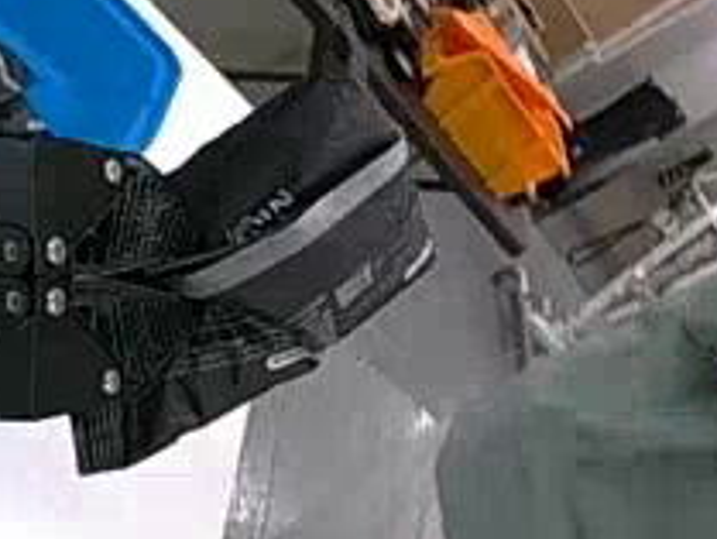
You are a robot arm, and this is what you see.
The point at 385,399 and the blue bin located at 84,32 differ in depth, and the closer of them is the blue bin located at 84,32.
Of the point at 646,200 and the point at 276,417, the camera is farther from the point at 646,200.
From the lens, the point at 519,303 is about 338 centimetres away.
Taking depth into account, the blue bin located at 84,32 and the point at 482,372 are 250 centimetres apart.
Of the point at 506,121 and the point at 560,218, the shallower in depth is the point at 506,121.
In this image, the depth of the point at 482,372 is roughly 290 centimetres.
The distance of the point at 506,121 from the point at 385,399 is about 113 centimetres.
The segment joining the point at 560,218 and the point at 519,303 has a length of 154 centimetres.
